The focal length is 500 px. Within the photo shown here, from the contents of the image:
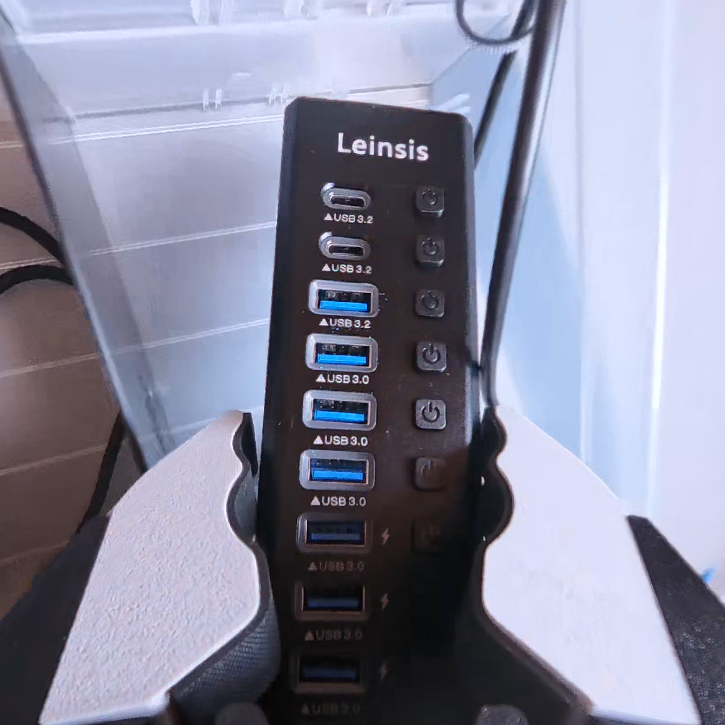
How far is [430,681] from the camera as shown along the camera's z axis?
94 mm

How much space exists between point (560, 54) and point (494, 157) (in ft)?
0.264

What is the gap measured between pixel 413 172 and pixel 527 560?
3.71 inches

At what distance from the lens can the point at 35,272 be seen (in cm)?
17.8

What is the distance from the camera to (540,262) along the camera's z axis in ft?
0.803

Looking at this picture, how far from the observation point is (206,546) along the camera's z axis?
0.264 feet

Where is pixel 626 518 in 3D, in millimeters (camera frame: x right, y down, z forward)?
(48, 28, 86)

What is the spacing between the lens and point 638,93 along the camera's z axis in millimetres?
248

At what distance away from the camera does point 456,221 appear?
12.8 cm

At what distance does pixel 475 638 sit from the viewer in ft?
0.215

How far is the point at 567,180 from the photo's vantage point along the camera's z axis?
24.3 cm

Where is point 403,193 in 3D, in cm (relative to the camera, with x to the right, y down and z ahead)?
(1.0, -3.9, 12.8)

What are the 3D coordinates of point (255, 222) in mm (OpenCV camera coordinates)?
(-40, -51, 204)

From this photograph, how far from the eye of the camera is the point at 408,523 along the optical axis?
0.104m
